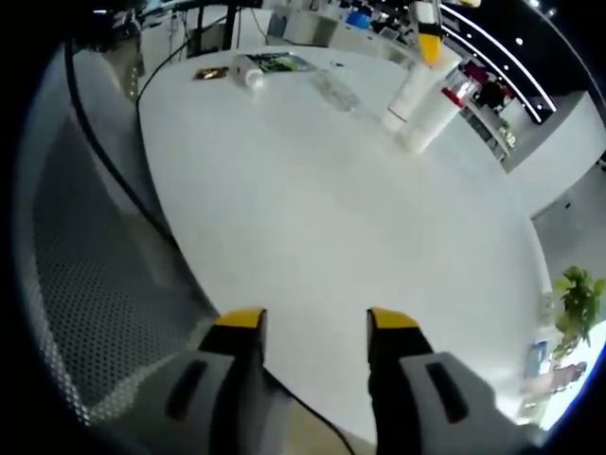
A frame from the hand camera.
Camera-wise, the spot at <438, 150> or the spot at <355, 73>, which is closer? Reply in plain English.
The spot at <438, 150> is in front.
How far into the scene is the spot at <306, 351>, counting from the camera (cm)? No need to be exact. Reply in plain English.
It's about 13 centimetres away.
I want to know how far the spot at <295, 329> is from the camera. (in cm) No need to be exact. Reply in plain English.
About 13 centimetres.
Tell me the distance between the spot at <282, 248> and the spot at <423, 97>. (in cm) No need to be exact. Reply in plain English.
They're about 28 centimetres apart.
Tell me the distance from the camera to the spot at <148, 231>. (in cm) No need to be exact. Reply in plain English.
About 13 centimetres from the camera.
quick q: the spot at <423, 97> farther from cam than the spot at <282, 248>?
Yes.
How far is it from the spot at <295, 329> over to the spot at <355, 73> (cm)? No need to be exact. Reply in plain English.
About 56 centimetres.
